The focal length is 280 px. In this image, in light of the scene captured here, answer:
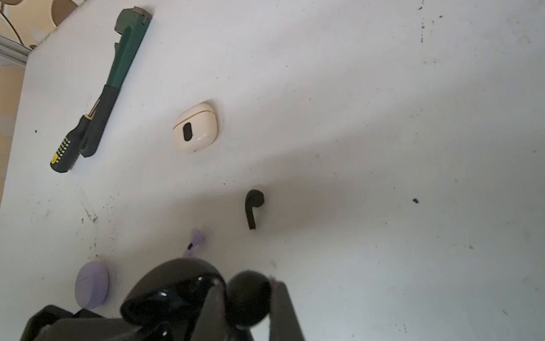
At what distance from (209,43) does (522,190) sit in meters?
0.31

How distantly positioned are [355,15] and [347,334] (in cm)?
23.6

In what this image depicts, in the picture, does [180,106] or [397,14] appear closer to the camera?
[397,14]

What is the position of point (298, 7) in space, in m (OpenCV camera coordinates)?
(0.026, -0.154, 0.276)

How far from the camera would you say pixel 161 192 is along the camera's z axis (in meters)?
0.33

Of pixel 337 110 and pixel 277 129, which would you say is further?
pixel 277 129

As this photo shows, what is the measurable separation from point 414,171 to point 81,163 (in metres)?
0.45

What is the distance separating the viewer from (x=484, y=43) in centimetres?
20.1

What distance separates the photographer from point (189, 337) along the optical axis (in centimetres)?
12.6

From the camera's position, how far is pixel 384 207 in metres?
0.21

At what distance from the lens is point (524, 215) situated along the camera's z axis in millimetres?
181

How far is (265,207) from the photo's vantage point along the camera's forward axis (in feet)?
0.85

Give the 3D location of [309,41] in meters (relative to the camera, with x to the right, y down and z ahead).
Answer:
(0.035, -0.115, 0.264)

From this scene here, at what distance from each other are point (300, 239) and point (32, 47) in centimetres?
85.3

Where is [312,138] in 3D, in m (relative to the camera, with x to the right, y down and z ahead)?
(0.034, -0.027, 0.248)

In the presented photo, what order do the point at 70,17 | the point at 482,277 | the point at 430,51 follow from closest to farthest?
the point at 482,277 → the point at 430,51 → the point at 70,17

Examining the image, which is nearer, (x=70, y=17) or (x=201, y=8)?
(x=201, y=8)

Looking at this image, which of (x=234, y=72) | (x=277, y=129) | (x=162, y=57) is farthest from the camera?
(x=162, y=57)

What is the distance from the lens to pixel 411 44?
0.22m

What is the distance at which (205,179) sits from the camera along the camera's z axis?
296 mm

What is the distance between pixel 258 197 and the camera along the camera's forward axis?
254 millimetres

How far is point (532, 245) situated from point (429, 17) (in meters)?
0.16

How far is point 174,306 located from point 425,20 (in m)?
0.25
